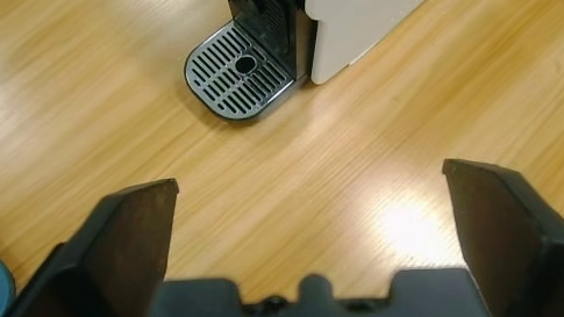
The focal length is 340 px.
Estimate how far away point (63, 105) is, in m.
0.320
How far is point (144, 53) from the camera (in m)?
0.335
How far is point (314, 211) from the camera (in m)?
0.320
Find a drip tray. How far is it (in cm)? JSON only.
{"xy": [234, 76], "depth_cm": 31.1}
